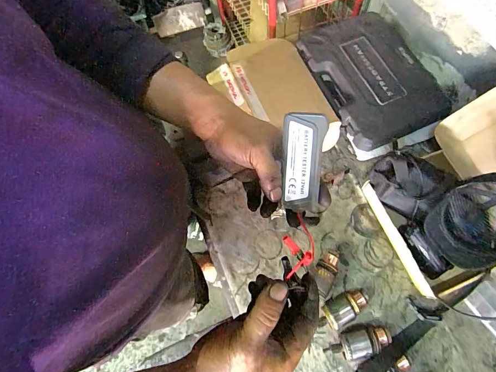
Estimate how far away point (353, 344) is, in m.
0.614
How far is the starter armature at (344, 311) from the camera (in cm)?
66.3
